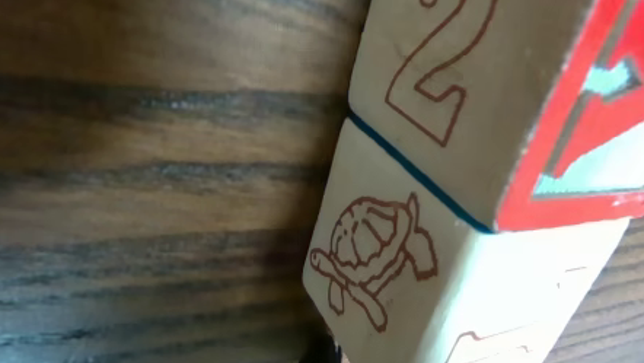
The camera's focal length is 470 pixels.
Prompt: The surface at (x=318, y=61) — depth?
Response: Roughly 6 centimetres.

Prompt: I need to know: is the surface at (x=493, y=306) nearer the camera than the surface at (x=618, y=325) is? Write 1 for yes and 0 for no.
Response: 1

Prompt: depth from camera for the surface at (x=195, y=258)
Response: Roughly 7 centimetres.

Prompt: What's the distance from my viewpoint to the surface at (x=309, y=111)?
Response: Roughly 6 centimetres.

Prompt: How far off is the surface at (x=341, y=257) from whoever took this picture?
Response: Roughly 7 centimetres.

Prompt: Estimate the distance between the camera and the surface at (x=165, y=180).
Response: Roughly 6 centimetres.

